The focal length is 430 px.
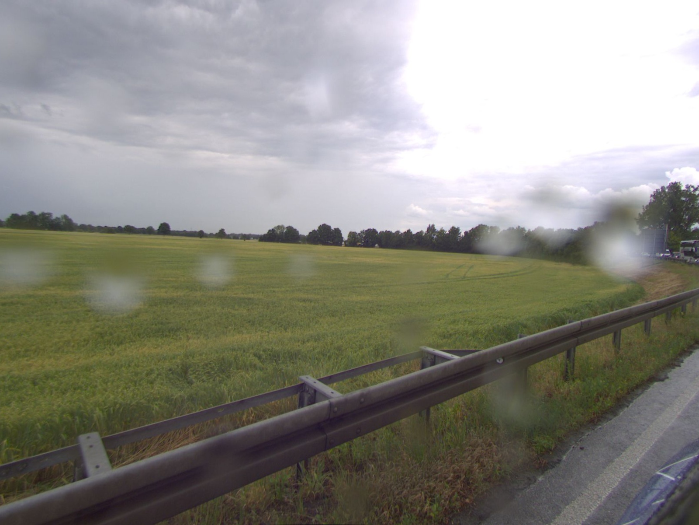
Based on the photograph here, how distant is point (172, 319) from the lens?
12.7 m

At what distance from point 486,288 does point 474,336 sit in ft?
64.6

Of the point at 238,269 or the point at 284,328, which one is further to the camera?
the point at 238,269

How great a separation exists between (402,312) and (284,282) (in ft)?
38.6

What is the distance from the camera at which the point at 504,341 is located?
41.8 feet

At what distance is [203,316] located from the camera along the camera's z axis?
13.4 meters

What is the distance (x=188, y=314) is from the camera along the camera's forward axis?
532 inches

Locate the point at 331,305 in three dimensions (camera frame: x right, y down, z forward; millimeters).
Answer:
(-762, 1695, 17742)

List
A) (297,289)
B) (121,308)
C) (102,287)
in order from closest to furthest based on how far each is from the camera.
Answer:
(121,308), (102,287), (297,289)

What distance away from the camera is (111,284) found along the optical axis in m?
21.6

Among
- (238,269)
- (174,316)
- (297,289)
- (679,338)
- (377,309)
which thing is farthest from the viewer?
(238,269)

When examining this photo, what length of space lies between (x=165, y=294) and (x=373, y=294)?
10328mm

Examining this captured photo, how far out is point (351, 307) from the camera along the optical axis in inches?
693

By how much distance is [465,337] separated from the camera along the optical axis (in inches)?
487

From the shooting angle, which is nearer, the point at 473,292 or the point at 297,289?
the point at 297,289

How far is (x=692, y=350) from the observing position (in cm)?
743

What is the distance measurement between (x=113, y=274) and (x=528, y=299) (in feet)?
81.2

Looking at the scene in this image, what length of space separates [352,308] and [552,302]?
38.2 ft

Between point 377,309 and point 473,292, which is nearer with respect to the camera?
point 377,309

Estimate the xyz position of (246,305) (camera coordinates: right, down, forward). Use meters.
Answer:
(-3.89, 1.54, 16.08)

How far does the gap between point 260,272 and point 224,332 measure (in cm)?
2420

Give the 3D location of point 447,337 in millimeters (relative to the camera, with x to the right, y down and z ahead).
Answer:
(2686, 1989, 12247)

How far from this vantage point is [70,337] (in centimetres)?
957
